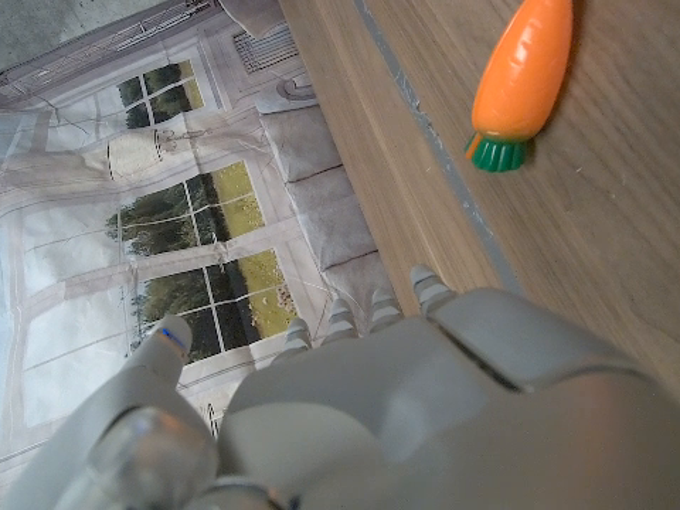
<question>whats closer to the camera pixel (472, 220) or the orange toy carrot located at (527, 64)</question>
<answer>orange toy carrot located at (527, 64)</answer>
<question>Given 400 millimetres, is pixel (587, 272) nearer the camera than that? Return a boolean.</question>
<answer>True</answer>
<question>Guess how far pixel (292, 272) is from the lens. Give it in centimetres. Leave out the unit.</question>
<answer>53.5</answer>
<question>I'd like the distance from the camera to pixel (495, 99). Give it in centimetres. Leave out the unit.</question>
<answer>20.0</answer>
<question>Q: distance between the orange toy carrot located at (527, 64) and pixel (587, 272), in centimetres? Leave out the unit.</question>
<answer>12.0</answer>
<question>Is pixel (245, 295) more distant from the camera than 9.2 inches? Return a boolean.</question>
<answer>True</answer>
